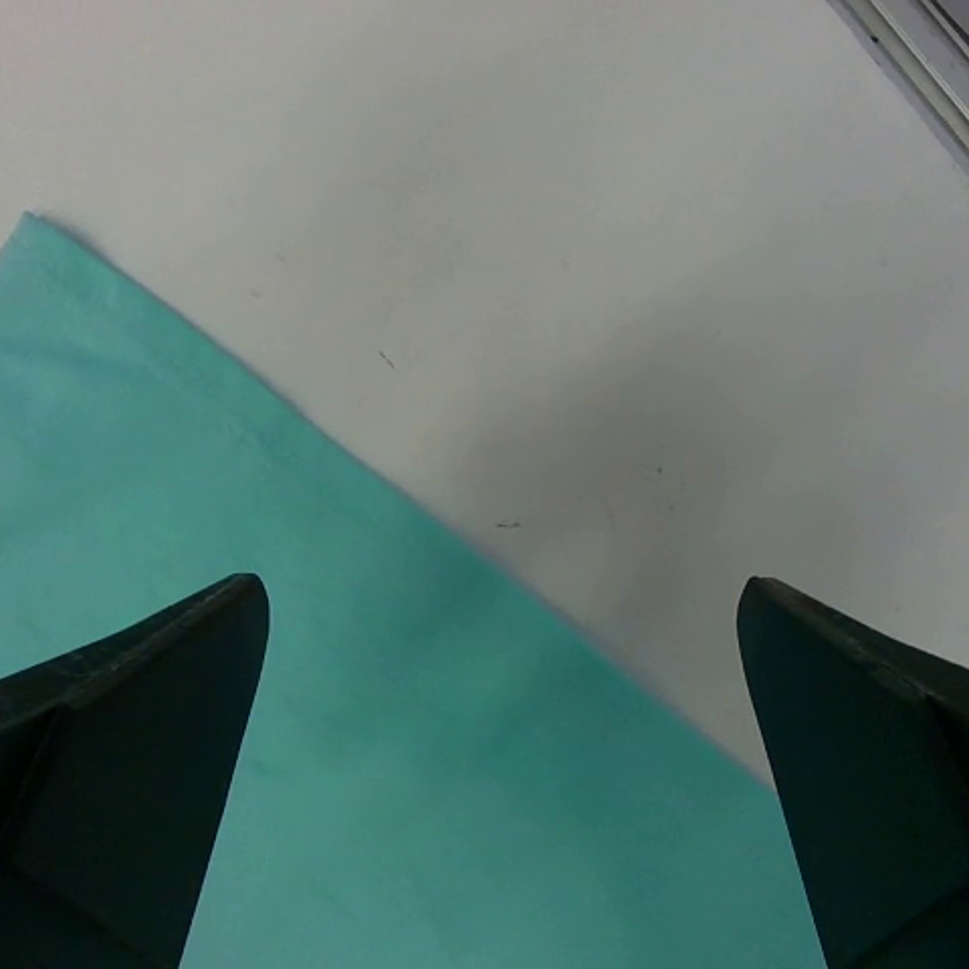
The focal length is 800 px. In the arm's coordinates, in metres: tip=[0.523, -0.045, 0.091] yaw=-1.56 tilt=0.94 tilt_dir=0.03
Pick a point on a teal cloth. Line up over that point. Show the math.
Teal cloth: pixel (459, 796)
Going straight down, the gripper lands at: (497, 565)
Offset right in the image: about -0.011 m
Offset up in the image: about -0.066 m
Image right, in the arm's axes = (cos(yaw), sin(yaw)) = (cos(-1.56), sin(-1.56)) = (0.011, -1.000)
Image up, in the arm's axes = (-sin(yaw), cos(yaw)) = (1.000, 0.011)
Move = offset right * image right + offset up * image up = -0.011 * (0.011, -1.000) + (-0.066) * (1.000, 0.011) = (-0.066, 0.010) m
New position = tip + move = (0.523, -0.045) + (-0.066, 0.010) = (0.457, -0.035) m
Distance to move = sqrt((-0.066)^2 + 0.010^2) = 0.067 m
Lined up before moving (within 0.02 m)? 0.067 >= 0.02, so no
